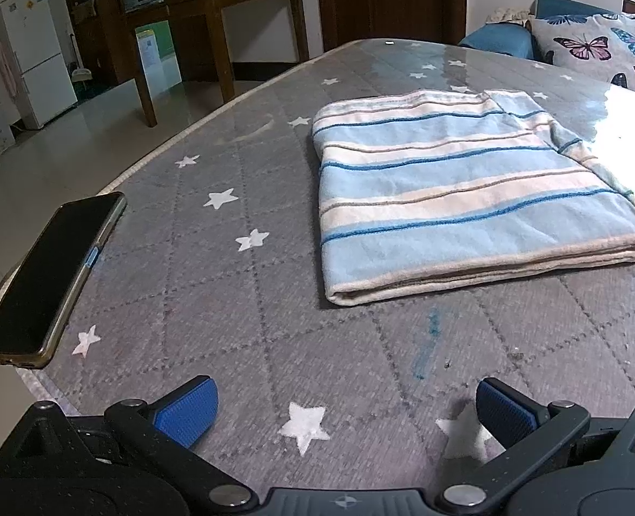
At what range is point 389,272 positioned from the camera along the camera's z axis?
7.45 inches

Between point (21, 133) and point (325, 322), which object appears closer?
point (325, 322)

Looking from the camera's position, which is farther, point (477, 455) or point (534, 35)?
point (534, 35)

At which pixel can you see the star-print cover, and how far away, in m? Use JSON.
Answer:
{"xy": [247, 336], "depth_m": 0.192}

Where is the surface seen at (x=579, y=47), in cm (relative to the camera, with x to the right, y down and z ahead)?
(93.7, -80.3, 111.3)

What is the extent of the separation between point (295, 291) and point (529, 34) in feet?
5.288

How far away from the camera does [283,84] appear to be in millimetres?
480

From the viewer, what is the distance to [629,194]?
0.192m

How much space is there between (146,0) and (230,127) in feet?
14.548

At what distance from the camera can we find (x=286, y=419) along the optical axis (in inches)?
6.17

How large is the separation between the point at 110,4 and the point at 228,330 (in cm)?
439.3

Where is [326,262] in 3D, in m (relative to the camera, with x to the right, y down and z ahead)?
(0.005, 0.002, 0.202)

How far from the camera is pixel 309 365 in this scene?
6.90 inches

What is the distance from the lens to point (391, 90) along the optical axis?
0.425 m

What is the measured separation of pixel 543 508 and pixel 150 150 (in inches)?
91.81

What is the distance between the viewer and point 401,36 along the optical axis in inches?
83.58

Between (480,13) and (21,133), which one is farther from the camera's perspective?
(21,133)

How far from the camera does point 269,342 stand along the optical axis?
188mm
